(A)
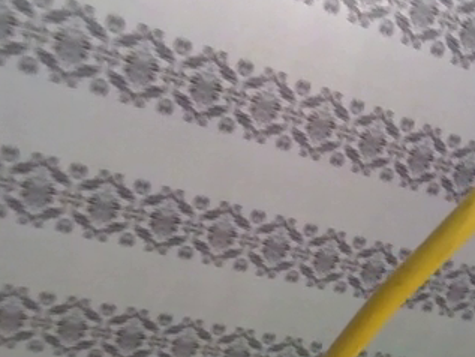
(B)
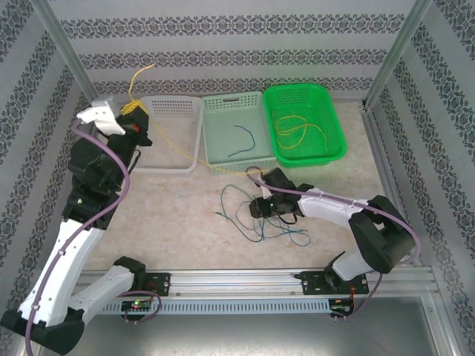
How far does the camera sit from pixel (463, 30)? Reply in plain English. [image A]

Pixel (463, 30) appears at a camera distance of 58.9 cm.

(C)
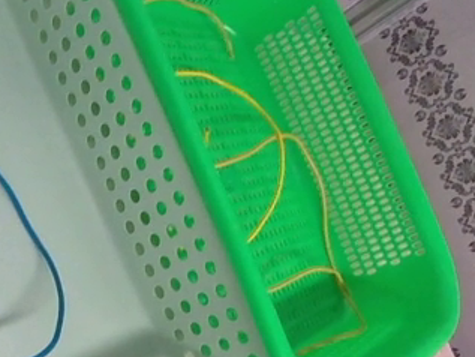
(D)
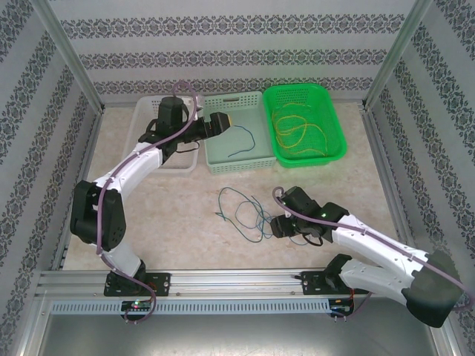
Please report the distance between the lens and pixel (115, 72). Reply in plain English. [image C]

The z-distance from the camera to pixel (115, 72) is 35.6 cm.

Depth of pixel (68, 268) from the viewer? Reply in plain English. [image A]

Along the camera's viewing axis, pixel (68, 268) is 58.0 cm out.

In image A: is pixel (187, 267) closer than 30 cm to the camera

nope

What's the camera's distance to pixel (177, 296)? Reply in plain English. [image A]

The distance from the camera to pixel (177, 296) is 61.0 cm.

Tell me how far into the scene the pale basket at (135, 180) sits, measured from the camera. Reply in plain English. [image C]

The range from the camera to the pale basket at (135, 180) is 35.9 cm.

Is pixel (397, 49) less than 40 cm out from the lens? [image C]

nope

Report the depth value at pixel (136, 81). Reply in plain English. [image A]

In camera coordinates, pixel (136, 81) has a depth of 54.5 cm.

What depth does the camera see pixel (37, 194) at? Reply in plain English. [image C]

Measured from the camera, pixel (37, 194) is 35.6 cm away.

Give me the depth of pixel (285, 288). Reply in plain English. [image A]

Seen from the camera, pixel (285, 288) lies at a depth of 63.3 cm.

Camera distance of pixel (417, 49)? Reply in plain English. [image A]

As far as I can tell, pixel (417, 49) is 58.6 cm from the camera.

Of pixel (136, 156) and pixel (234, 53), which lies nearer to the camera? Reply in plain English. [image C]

Looking at pixel (136, 156) and pixel (234, 53), what sits nearer the lens is pixel (136, 156).

